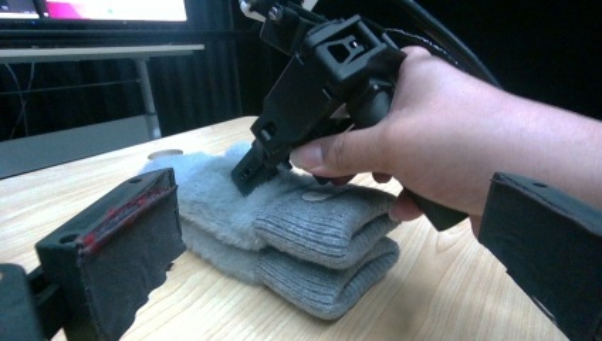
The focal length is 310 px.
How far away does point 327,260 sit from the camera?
0.15 meters

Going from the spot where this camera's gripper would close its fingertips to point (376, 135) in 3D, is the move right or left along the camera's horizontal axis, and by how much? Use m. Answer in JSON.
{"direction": "right", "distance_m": 0.025}

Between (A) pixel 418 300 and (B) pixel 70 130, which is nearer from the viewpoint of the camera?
(A) pixel 418 300

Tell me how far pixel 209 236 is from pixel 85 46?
51.60 inches

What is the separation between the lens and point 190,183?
8.95 inches

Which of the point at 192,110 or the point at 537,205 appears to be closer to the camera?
the point at 537,205

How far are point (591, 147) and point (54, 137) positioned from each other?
1.79 m

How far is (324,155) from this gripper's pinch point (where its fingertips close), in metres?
0.05

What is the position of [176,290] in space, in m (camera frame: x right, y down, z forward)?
(-0.084, 0.081, 0.207)

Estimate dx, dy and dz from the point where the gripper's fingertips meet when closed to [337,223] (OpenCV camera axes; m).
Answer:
(0.009, 0.020, 0.044)

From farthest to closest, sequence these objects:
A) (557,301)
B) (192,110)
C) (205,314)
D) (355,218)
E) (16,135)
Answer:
1. (192,110)
2. (16,135)
3. (205,314)
4. (355,218)
5. (557,301)

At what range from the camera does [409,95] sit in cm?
14.1

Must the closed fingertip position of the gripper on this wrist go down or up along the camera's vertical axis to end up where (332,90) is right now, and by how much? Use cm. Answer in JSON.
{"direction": "up", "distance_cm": 4.4}

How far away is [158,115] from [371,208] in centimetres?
191.5

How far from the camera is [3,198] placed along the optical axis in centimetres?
33.9

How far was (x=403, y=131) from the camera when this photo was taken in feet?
0.43

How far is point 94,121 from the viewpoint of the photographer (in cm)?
159.8

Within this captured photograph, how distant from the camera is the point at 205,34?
145.7 centimetres

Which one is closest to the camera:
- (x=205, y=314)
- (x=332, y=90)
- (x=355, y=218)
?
(x=332, y=90)

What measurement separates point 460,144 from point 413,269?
132 millimetres

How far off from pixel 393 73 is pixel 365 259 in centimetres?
10.6

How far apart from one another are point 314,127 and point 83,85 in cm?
179.6

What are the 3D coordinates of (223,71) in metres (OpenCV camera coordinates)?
(-0.515, -0.657, 2.041)

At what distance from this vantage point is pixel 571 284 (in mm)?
66

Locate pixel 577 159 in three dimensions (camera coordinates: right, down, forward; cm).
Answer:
(9.3, -0.4, 10.3)

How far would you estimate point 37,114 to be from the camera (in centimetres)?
142.6
